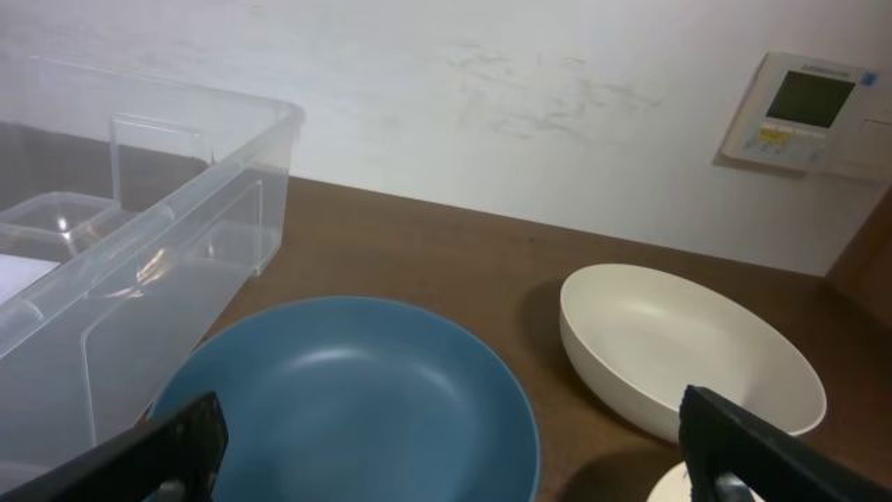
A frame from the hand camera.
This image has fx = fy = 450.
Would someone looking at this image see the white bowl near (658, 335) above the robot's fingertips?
yes

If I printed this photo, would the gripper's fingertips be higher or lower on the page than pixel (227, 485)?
higher

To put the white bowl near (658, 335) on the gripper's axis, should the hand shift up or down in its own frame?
down

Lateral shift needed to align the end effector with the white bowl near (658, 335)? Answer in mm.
206 mm to the right

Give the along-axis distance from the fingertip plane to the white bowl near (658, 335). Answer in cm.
28.9 cm

